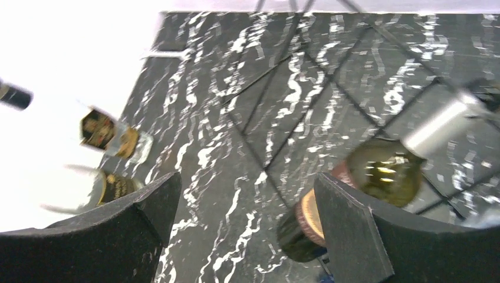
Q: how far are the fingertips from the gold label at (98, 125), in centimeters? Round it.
38
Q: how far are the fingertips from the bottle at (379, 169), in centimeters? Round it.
15
